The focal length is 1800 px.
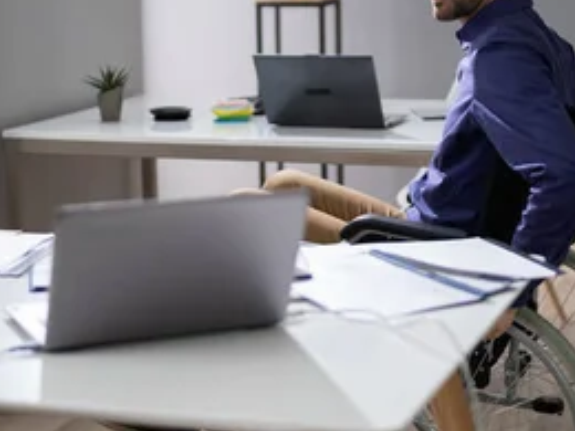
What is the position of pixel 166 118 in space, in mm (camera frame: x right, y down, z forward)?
(-326, -263, 4869)

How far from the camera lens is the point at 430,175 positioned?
3.59 meters

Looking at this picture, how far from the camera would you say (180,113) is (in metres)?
4.85

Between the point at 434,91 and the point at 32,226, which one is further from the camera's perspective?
the point at 434,91

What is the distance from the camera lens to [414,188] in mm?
3683

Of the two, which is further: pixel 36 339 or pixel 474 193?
pixel 474 193

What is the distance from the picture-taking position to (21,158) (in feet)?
15.8

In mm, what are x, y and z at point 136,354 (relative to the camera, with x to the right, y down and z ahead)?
(-197, 181, 2350)

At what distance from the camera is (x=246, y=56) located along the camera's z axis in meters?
6.97

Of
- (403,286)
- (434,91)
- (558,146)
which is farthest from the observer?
(434,91)

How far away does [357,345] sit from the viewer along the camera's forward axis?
237 cm

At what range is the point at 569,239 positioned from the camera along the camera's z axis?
132 inches

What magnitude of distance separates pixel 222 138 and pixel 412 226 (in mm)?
1161

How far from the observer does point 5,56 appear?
485 cm

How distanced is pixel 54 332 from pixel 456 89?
4.78 feet

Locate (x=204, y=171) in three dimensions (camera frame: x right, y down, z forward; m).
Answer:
(-0.33, -0.17, 7.06)

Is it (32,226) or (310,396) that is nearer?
(310,396)

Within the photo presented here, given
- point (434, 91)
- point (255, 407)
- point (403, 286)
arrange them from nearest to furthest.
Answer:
point (255, 407), point (403, 286), point (434, 91)

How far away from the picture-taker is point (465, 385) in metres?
3.02

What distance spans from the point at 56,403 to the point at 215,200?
33 centimetres

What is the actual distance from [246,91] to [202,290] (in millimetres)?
4617

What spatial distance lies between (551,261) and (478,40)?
0.50 metres

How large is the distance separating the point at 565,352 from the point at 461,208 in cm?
35
